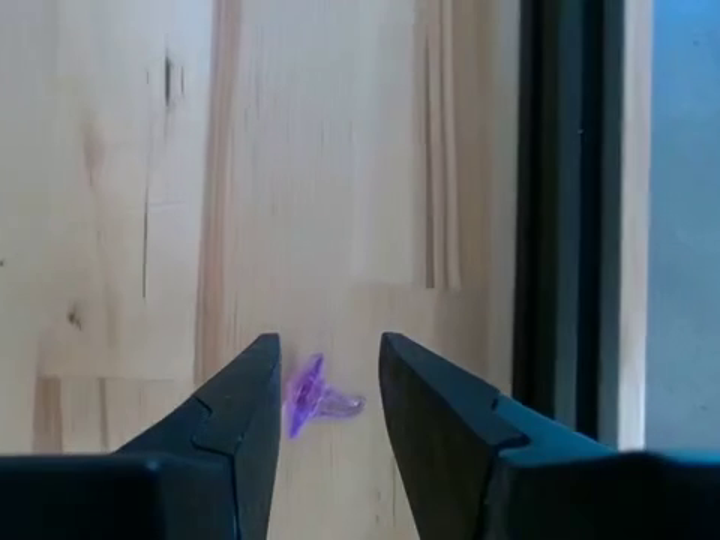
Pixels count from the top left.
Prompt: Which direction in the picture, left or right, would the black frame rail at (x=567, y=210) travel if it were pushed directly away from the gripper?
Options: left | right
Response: right

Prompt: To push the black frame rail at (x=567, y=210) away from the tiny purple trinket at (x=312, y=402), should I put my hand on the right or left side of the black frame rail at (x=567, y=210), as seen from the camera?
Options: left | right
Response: left

